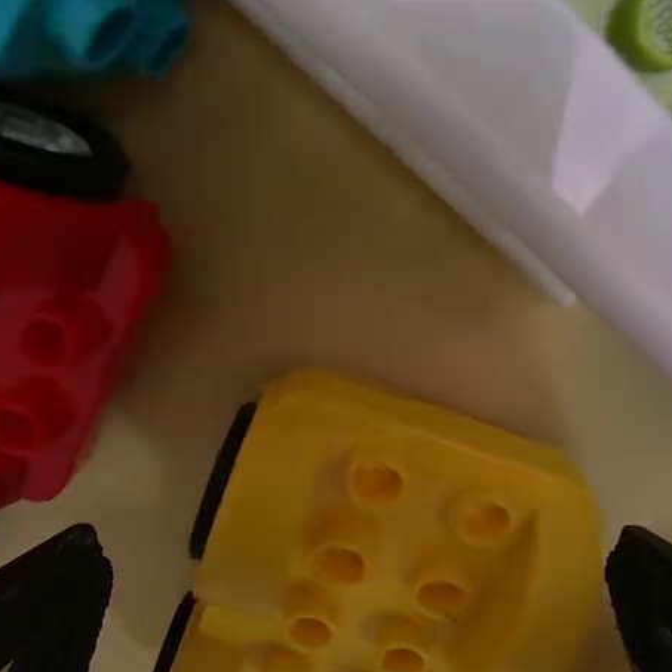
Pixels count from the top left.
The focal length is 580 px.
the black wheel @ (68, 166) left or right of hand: left
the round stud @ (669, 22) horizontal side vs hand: right
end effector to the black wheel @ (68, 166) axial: 0.010 metres
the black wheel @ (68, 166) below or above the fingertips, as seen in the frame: above
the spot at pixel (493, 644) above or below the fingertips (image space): below
